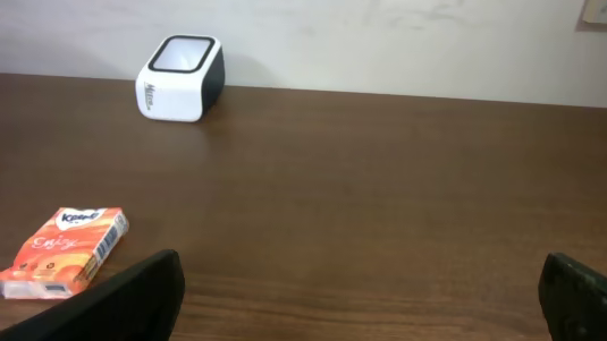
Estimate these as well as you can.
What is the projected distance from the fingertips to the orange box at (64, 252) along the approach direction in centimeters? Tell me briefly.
About 13.5 centimetres, forward only.
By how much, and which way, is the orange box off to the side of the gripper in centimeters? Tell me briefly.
21.9 centimetres left to line up with the orange box.
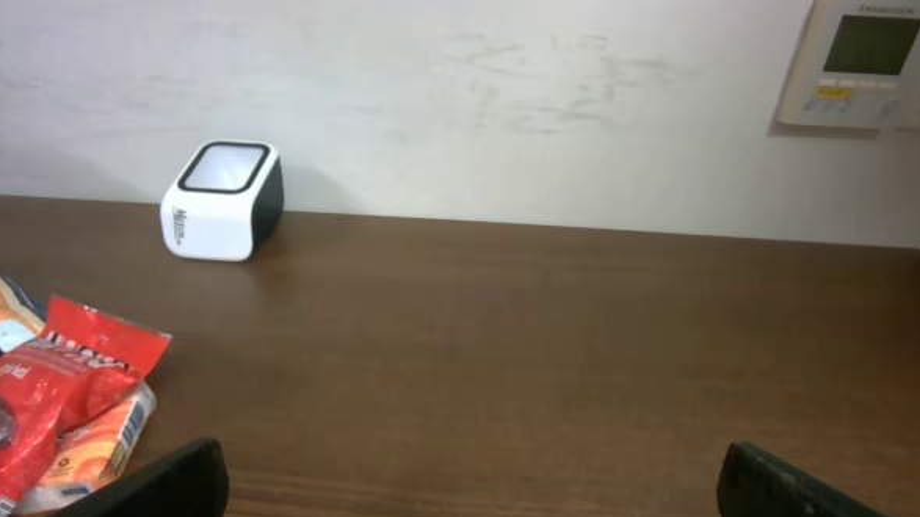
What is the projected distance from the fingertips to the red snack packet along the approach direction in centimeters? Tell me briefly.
About 14.9 centimetres, forward only.
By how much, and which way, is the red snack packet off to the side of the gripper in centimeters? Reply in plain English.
21.9 centimetres left to line up with the red snack packet.
